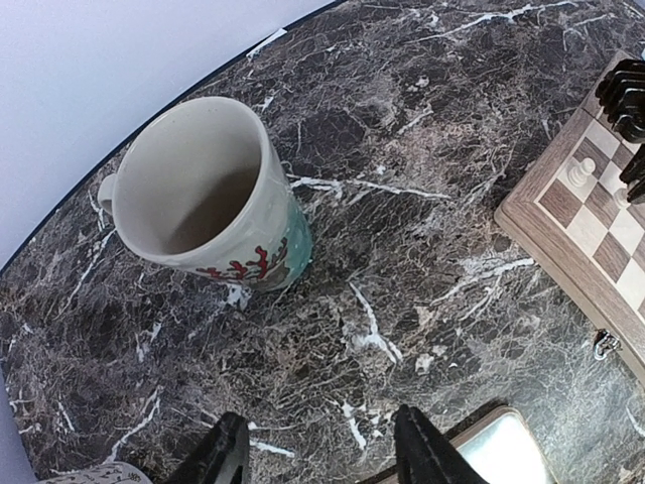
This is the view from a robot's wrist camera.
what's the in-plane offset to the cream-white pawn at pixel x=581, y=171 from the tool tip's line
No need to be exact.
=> Shift it 202 millimetres right and 53 millimetres up.
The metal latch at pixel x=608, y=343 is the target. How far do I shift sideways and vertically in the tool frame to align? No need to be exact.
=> It's 229 millimetres right and 65 millimetres down in the gripper's frame.
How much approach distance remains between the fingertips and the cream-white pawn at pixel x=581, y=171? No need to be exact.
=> Looks like 150 millimetres.
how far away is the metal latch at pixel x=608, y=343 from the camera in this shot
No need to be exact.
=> The depth is 196 millimetres.
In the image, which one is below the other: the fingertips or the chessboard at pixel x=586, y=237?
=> The fingertips appear below the chessboard at pixel x=586, y=237 in the image.
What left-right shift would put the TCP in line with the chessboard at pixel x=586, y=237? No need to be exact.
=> Roughly 205 millimetres right.
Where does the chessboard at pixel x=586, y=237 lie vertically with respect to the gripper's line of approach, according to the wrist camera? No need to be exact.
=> I'd say 7 millimetres up.
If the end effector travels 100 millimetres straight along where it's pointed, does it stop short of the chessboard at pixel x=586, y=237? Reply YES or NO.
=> YES
